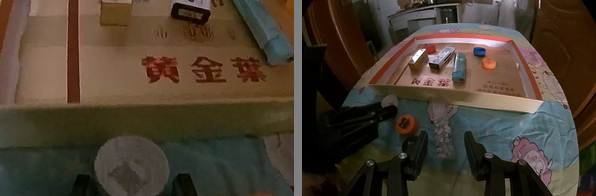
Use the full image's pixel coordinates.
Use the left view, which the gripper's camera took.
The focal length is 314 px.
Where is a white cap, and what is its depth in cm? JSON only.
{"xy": [132, 172], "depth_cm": 12.4}
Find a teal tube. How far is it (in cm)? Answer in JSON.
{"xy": [260, 20], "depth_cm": 19.1}
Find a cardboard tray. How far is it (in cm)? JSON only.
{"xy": [191, 119], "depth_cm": 12.9}
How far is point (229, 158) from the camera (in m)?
0.144
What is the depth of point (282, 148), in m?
0.150
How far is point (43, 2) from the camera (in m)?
0.189
